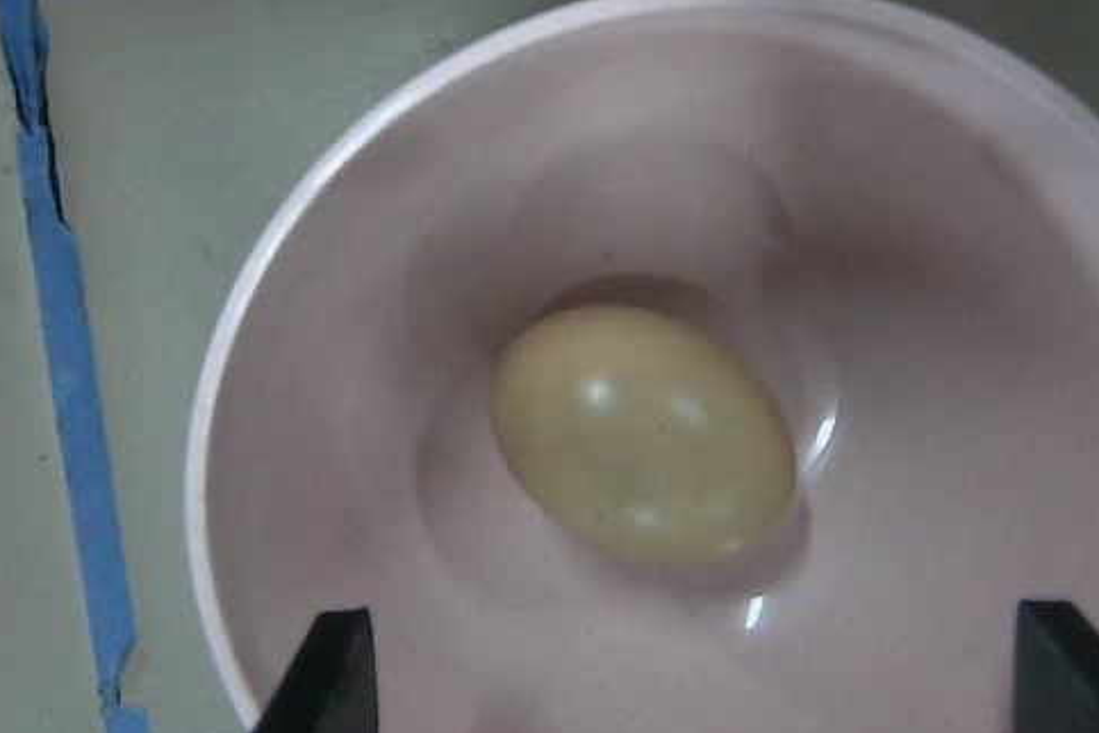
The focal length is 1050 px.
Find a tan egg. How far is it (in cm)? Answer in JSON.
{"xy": [645, 431], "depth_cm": 18.0}
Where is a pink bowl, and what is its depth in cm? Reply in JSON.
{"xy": [1009, 278], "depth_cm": 17.7}
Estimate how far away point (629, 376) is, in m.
0.181
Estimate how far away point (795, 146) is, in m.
0.186
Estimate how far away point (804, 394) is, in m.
0.208
